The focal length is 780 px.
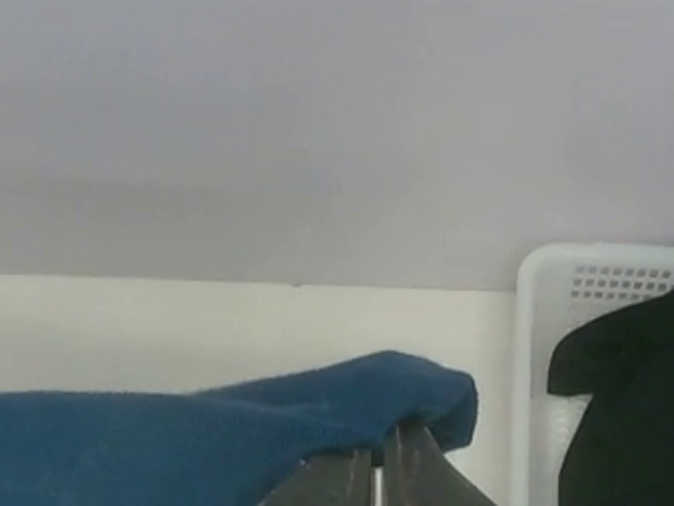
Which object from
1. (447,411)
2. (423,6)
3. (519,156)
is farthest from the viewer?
(519,156)

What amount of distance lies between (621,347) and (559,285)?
0.255 feet

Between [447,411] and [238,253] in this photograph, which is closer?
[447,411]

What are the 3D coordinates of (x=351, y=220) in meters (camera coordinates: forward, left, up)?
(0.716, -0.014, 0.029)

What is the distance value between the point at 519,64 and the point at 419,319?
281 millimetres

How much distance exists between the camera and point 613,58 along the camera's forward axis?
1.813 ft

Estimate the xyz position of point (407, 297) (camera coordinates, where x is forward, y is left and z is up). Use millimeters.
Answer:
(777, -71, -46)

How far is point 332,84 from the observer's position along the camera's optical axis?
1.982ft

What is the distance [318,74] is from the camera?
0.598 metres

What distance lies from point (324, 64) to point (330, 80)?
0.014 m

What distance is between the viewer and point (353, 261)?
29.94 inches

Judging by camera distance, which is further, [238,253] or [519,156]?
[238,253]

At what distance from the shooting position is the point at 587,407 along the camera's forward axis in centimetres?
66.6

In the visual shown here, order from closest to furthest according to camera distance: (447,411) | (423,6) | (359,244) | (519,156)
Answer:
(447,411) → (423,6) → (519,156) → (359,244)

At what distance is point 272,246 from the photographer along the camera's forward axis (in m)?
0.758

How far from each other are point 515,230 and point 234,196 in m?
0.254

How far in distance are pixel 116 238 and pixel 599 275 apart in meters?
0.458

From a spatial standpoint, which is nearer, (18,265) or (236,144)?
(236,144)

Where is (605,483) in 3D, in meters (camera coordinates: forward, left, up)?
(0.609, -0.219, -0.188)

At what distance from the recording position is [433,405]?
0.408ft

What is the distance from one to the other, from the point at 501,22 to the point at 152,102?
10.96 inches

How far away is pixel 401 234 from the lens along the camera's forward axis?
2.367 ft

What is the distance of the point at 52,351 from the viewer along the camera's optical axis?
0.778 meters
